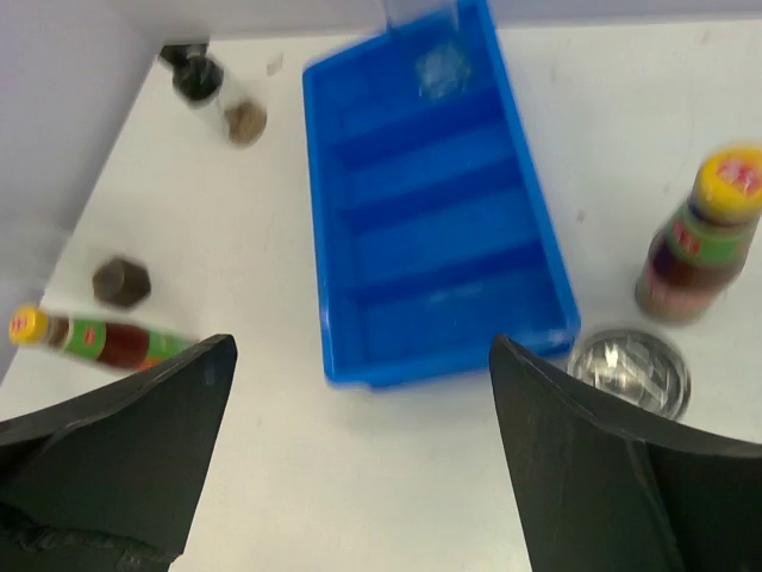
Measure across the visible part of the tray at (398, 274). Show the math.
Physical span ≈ 19.6 cm
Edges: (313, 216), (535, 172)
Span in pixels = sqrt((535 - 313)^2 + (216 - 172)^2) = 226 px
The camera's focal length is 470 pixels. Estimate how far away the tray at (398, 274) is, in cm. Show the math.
Distance from the camera = focal length * physical span / span in pixels = 470 * 19.6 / 226 = 40.8 cm
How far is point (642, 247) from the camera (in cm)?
39.6
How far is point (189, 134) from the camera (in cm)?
66.6
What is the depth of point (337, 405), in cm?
46.1
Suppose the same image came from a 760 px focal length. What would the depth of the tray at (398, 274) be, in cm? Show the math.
Distance from the camera = focal length * physical span / span in pixels = 760 * 19.6 / 226 = 65.9 cm
